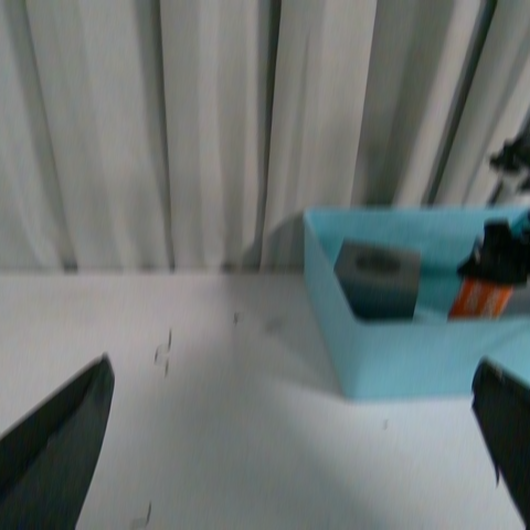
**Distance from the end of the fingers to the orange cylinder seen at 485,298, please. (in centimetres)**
38.5 cm

